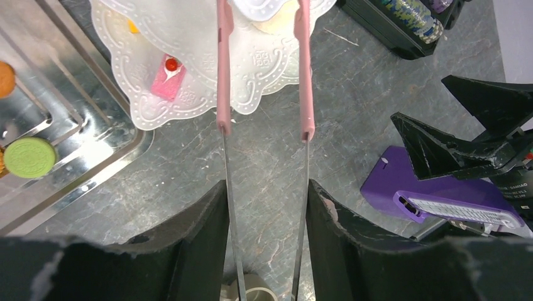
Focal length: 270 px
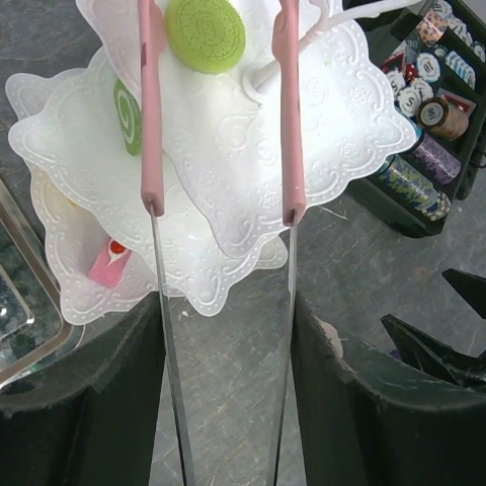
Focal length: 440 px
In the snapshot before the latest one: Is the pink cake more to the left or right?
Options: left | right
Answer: left
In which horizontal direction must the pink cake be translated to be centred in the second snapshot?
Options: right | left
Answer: right
